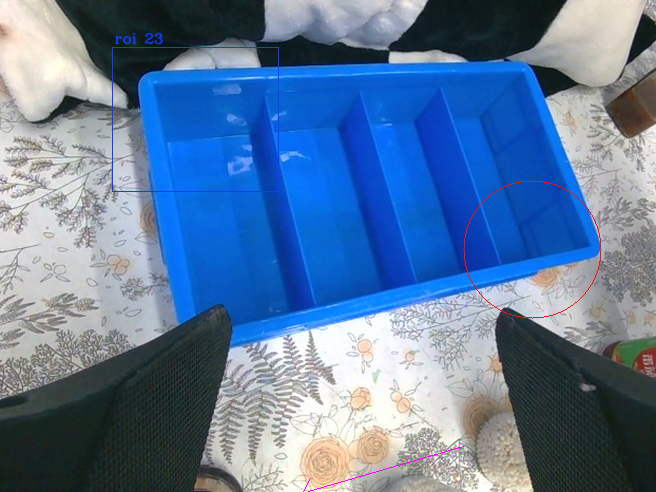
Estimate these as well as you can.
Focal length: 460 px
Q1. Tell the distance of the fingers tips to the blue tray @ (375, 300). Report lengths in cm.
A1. 16.9

